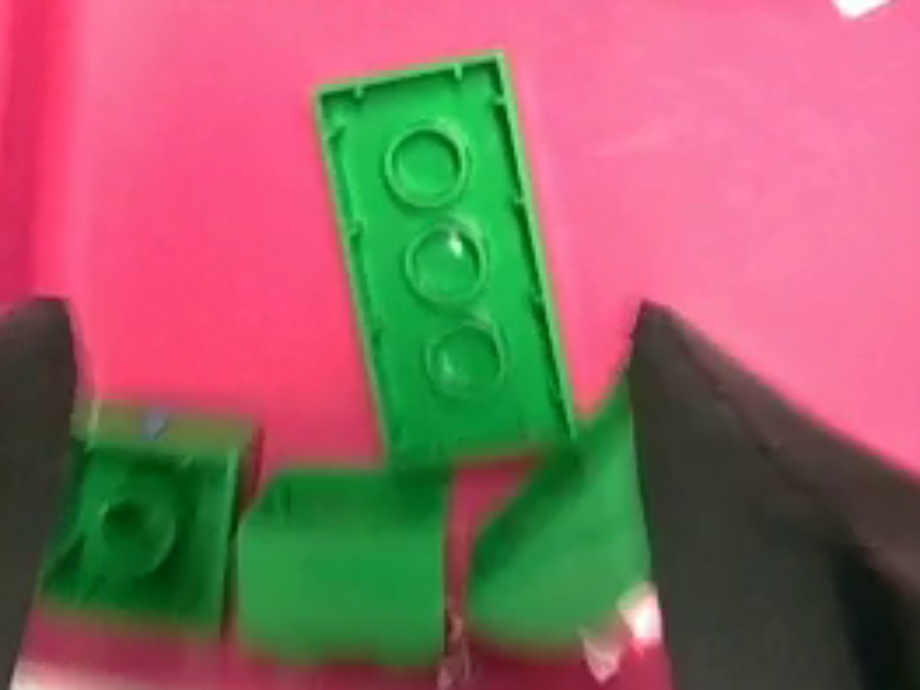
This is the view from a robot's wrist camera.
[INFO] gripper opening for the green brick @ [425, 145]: 3.1 centimetres.
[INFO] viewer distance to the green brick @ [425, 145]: 22.3 centimetres.
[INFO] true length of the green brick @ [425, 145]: 6.3 centimetres.
